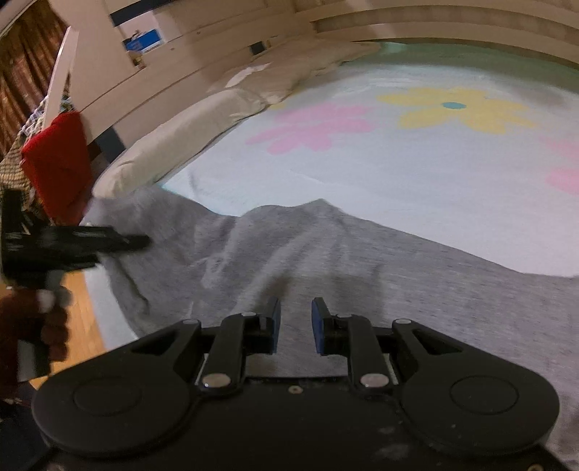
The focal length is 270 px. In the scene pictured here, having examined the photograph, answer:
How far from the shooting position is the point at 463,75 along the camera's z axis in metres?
0.545

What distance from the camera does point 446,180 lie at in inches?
12.48

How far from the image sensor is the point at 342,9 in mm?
881

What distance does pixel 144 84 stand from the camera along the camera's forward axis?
29.70 inches

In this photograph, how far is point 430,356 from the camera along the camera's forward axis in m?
0.062

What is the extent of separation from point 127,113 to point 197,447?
105.3 centimetres

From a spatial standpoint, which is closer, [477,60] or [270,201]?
[270,201]

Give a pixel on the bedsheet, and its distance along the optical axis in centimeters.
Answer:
(416, 170), 34.9 centimeters

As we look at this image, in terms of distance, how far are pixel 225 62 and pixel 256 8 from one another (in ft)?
1.167

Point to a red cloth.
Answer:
(58, 163)

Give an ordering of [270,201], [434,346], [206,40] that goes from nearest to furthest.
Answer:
[434,346]
[270,201]
[206,40]

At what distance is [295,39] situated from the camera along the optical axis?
1.035m

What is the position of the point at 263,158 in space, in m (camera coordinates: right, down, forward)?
(-0.068, -0.161, 0.521)

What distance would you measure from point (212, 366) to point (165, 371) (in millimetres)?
12

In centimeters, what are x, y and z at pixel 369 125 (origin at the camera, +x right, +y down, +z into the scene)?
(13.9, -22.1, 48.1)

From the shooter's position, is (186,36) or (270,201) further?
(186,36)

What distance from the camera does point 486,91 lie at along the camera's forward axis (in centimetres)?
45.4

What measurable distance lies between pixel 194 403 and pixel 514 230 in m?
0.324

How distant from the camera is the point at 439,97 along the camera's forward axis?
0.486m
